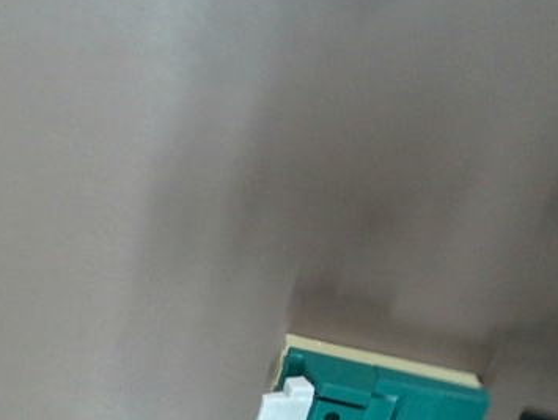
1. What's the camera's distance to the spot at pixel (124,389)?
37.5 centimetres
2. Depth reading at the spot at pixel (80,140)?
33.3 centimetres
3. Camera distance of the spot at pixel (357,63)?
32.9 centimetres
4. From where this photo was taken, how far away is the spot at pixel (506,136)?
34.4 centimetres
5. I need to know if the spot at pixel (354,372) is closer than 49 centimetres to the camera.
yep
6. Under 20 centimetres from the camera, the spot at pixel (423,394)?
nope
